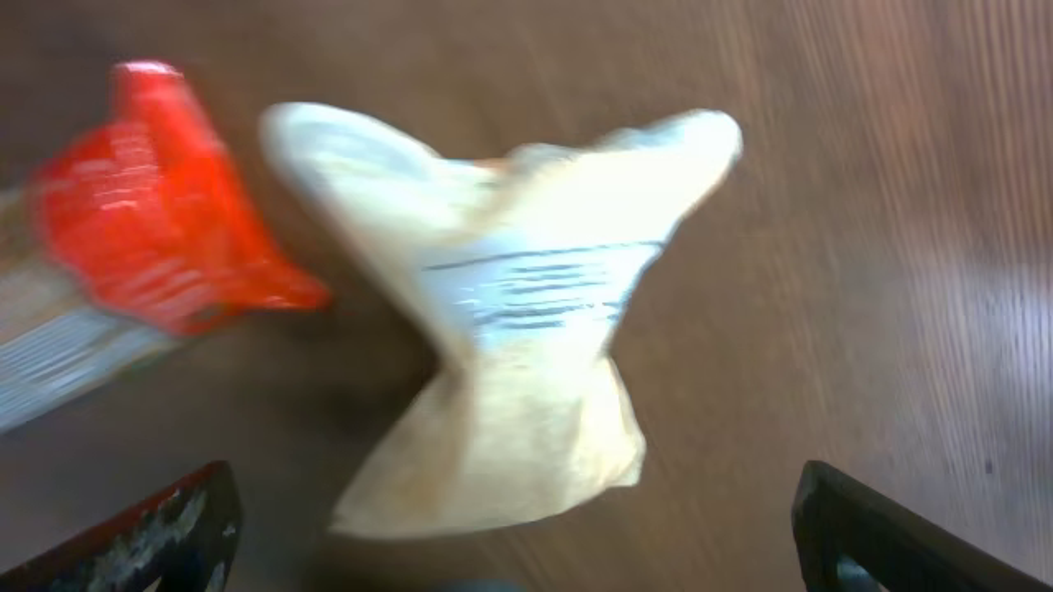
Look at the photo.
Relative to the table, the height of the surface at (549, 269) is 6.7 cm.
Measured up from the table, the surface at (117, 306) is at 3.8 cm.
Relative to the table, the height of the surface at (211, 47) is 0.0 cm.
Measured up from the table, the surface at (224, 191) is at 1.7 cm.
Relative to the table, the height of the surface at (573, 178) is 4.1 cm.
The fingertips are 13.0 cm off the table.
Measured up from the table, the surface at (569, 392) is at 7.1 cm.
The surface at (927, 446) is 0.0 cm above the table.
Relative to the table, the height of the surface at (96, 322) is 3.6 cm.
